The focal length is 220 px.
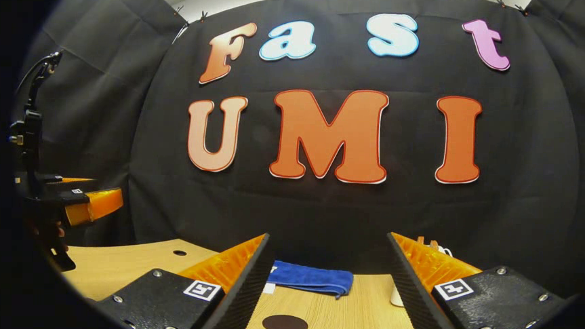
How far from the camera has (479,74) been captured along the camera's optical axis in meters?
0.45

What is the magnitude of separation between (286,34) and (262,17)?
0.705 feet

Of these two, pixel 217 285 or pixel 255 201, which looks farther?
pixel 255 201

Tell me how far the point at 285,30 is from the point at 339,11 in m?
0.25

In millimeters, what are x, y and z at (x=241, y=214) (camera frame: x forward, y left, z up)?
(685, 170, -185)

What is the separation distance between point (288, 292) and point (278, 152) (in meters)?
0.47

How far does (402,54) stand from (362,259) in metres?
0.74

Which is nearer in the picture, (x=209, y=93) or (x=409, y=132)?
(x=409, y=132)

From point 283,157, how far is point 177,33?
1204mm

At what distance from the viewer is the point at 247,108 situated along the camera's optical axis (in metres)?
0.70

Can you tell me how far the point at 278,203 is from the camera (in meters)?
0.65

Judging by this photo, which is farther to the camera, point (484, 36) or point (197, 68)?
point (197, 68)

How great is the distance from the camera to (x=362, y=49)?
1.968 ft

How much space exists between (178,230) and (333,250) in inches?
25.47

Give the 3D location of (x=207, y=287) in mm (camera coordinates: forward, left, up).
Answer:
(76, 40, -62)

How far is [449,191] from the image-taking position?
47.8cm

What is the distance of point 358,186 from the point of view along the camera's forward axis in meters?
0.57

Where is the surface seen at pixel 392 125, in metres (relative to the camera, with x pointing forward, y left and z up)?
(0.542, -0.273, 0.118)

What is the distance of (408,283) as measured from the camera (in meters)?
0.09

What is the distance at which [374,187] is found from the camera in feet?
1.81

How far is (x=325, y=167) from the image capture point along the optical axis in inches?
23.41
